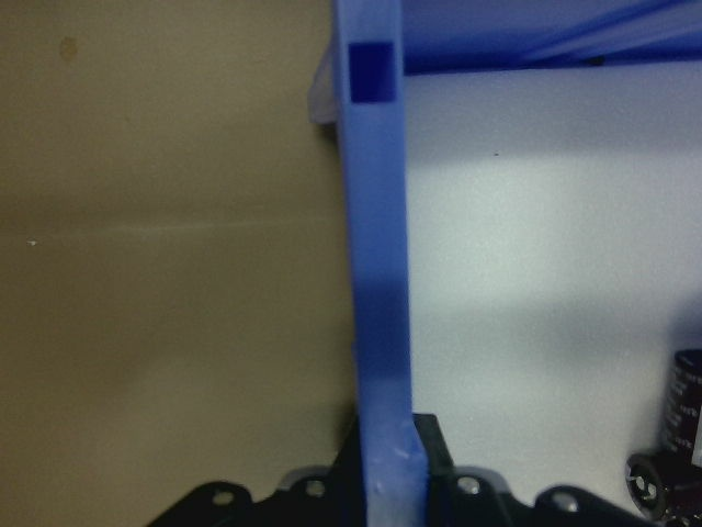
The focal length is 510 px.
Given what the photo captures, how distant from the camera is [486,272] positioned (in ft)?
0.743

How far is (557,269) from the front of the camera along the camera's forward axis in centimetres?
22.6

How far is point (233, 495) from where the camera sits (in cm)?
10.8

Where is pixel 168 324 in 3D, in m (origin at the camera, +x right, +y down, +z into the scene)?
(-0.091, 0.030, 0.246)

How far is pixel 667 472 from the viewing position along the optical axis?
0.739ft

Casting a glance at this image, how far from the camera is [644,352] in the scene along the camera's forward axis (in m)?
0.237

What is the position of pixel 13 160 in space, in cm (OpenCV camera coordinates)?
(-15.1, -4.5, 22.3)

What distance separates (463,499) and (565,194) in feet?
0.496

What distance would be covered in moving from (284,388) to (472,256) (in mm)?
113

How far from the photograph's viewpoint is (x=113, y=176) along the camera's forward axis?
227 millimetres

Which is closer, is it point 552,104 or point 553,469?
point 552,104

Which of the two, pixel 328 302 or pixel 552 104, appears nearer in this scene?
pixel 552 104

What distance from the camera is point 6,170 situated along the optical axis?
224 millimetres

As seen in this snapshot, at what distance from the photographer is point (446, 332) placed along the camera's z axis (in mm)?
230

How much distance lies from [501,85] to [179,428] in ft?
0.727

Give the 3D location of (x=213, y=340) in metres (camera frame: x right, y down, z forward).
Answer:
(-0.070, 0.038, 0.249)

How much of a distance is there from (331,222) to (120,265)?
10.3cm

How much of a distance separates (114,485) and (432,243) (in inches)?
8.05

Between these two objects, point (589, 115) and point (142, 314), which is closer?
point (589, 115)

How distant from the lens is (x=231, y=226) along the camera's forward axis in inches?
9.28

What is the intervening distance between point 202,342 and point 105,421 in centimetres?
6.5
